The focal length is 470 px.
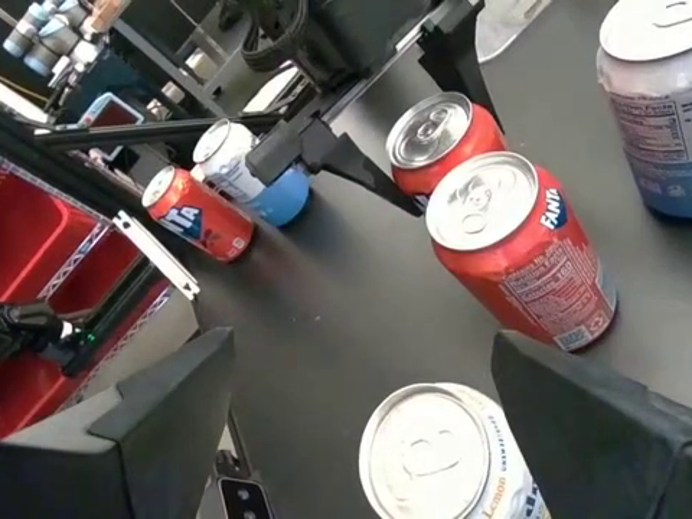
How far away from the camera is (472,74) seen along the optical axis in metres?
0.282

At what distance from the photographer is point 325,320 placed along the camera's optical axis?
1.394 ft

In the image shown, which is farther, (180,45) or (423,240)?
(180,45)

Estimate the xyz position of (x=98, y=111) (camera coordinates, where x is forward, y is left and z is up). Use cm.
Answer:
(220.5, 121.0, 72.3)

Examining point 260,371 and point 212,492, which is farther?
point 260,371

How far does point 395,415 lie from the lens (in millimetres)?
198

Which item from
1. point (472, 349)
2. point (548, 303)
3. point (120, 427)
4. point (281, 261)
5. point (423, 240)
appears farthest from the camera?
point (281, 261)

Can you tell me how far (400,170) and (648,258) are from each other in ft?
0.516

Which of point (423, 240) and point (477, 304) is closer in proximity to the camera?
point (477, 304)

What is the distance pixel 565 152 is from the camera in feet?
1.179

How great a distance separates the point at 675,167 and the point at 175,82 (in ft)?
9.000

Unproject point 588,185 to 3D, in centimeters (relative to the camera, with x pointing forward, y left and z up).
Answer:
(33.4, -16.9, 5.2)

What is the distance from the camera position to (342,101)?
0.881 feet

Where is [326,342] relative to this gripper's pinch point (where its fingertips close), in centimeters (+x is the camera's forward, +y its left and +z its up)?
(30.1, 2.2, -5.4)

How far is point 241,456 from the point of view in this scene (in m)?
0.402

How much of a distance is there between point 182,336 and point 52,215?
1.243 metres

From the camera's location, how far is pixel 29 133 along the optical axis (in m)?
0.520

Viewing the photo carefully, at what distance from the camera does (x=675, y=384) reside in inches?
9.73

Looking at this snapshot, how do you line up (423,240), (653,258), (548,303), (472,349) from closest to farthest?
(548,303)
(653,258)
(472,349)
(423,240)

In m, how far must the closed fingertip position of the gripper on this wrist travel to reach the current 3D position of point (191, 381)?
0.045

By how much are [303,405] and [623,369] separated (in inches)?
9.28

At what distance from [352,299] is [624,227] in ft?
0.696

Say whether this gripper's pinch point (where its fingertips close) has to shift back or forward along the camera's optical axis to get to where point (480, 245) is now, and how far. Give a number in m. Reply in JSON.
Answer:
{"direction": "forward", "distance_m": 0.103}

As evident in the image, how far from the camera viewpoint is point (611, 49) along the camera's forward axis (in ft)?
0.719

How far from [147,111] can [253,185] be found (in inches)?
88.19

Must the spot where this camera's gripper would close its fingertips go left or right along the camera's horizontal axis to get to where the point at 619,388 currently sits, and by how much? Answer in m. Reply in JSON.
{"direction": "right", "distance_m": 0.040}

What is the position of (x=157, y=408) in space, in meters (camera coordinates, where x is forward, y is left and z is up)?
(0.065, 0.027, -0.021)
